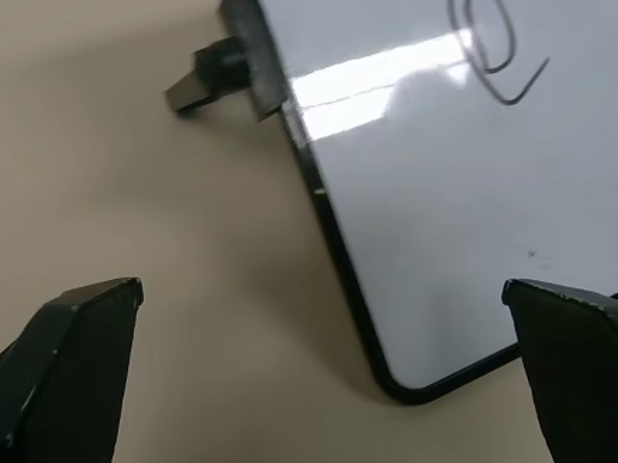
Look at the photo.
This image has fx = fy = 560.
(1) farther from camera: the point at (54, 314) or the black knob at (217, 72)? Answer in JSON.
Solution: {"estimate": "black knob at (217, 72)"}
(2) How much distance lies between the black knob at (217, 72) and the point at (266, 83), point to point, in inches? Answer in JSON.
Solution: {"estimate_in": 0.5}
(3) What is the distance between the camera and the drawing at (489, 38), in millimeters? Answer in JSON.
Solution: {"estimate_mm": 153}
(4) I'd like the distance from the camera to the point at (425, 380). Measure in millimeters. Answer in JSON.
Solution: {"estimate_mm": 144}
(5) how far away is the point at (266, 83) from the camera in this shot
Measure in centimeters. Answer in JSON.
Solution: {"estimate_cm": 13.6}
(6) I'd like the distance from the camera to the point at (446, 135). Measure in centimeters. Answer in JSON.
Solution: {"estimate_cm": 15.0}
